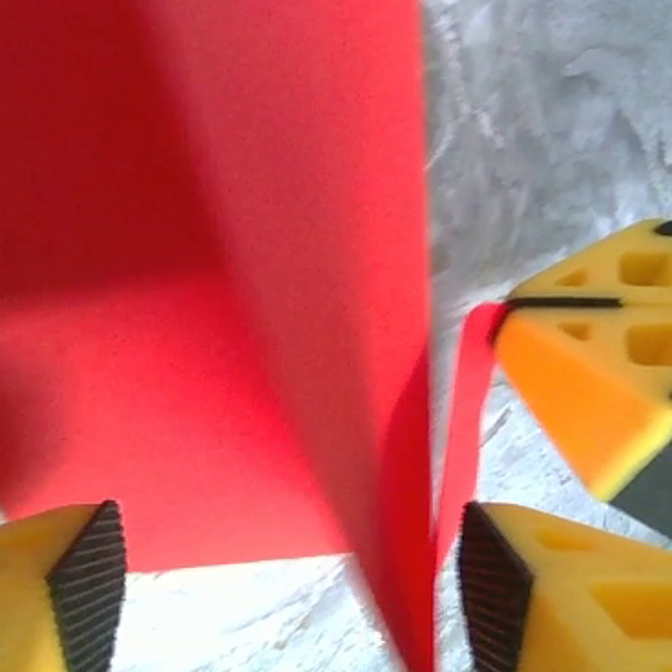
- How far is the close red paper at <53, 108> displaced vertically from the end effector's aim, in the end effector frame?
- up by 0.053 m
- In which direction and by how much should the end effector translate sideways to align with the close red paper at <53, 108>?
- left by 0.028 m
